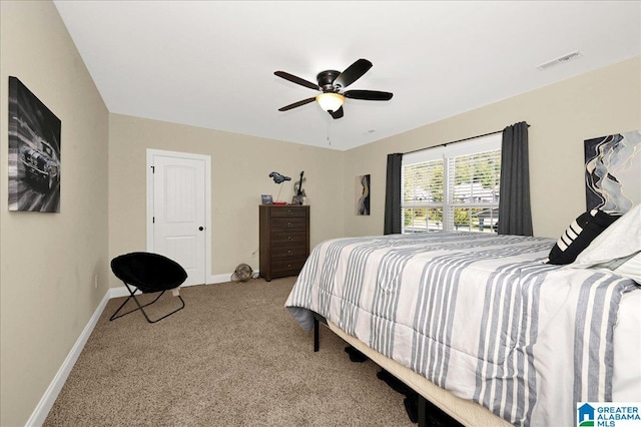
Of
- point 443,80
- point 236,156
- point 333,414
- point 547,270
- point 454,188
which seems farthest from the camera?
point 236,156

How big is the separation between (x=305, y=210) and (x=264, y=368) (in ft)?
10.3

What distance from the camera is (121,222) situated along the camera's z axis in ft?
12.4

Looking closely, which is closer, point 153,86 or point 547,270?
point 547,270

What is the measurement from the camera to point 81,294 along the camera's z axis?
7.65ft

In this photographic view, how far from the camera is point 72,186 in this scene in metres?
2.17

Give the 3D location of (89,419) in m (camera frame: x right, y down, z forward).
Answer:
(-1.26, 1.12, 1.51)

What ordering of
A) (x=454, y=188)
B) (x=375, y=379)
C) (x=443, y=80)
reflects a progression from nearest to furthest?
(x=375, y=379) → (x=443, y=80) → (x=454, y=188)

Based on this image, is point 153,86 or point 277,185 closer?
point 153,86

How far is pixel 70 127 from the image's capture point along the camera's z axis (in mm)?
2125

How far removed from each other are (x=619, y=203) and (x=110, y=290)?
5.71 meters

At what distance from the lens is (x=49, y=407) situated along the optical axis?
62.1 inches

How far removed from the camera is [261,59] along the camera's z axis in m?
2.47

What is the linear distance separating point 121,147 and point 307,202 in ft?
10.00

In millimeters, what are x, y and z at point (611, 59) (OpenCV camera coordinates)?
(2631, -1390, 2492)

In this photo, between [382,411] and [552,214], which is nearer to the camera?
[382,411]

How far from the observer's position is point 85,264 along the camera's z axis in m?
2.49

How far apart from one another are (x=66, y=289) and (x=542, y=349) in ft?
8.96

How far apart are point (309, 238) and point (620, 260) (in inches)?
171

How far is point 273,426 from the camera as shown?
1.44 metres

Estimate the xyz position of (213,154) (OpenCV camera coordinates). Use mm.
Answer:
(-1725, -948, 4457)

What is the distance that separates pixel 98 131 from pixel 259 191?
7.72 feet

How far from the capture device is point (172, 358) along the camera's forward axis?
2133 mm
